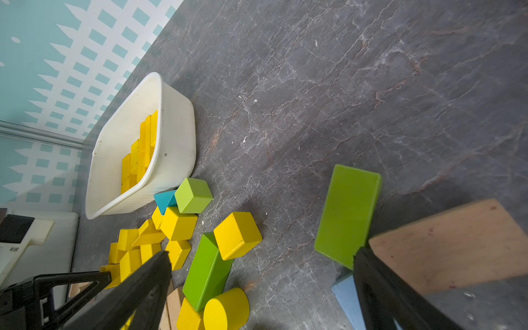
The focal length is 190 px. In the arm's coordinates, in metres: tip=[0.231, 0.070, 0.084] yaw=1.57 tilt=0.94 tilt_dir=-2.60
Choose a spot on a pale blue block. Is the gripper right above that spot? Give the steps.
Pale blue block: pixel (347, 297)
Where the gripper would land: (313, 248)
Gap right in the image: about 0.026 m
Gap up in the image: about -0.025 m
Image right, in the arm's axes = (cos(yaw), sin(yaw)) = (cos(1.57), sin(1.57)) = (0.001, 1.000)
Image up, in the arm's axes = (-sin(yaw), cos(yaw)) = (-1.000, 0.001)
Move = gap right * image right + gap up * image up = 0.026 * (0.001, 1.000) + (-0.025) * (-1.000, 0.001) = (0.025, 0.026) m
Goal = tip + move = (0.231, 0.070) + (0.025, 0.026) = (0.256, 0.096) m
Length of the move = sqrt(0.025^2 + 0.026^2) = 0.036 m
Lined up (within 0.02 m)? 0.036 >= 0.02, so no
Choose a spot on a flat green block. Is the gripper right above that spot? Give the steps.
Flat green block: pixel (348, 214)
Where the gripper would land: (313, 248)
Gap right in the image: about 0.036 m
Gap up in the image: about 0.025 m
Image right, in the arm's axes = (cos(yaw), sin(yaw)) = (cos(1.57), sin(1.57)) = (0.001, 1.000)
Image up, in the arm's axes = (-sin(yaw), cos(yaw)) = (-1.000, 0.001)
Move = gap right * image right + gap up * image up = 0.036 * (0.001, 1.000) + 0.025 * (-1.000, 0.001) = (-0.025, 0.036) m
Goal = tip + move = (0.231, 0.070) + (-0.025, 0.036) = (0.206, 0.106) m
Length of the move = sqrt((-0.025)^2 + 0.036^2) = 0.044 m
Lined up (within 0.02 m)? 0.044 >= 0.02, so no
